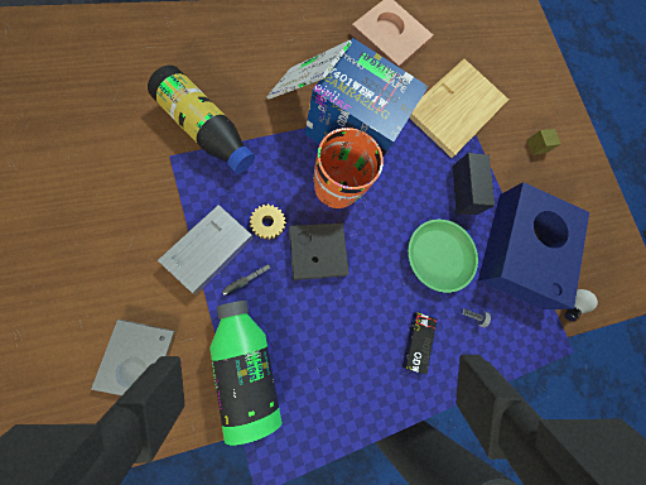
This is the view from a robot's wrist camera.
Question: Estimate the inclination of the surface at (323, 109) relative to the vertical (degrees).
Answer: About 0 deg.

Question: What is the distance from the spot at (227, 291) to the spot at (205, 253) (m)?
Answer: About 0.048 m.

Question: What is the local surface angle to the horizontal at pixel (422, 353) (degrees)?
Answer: About 0 deg.

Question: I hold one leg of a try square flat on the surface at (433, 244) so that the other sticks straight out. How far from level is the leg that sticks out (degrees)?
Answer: About 90 deg.

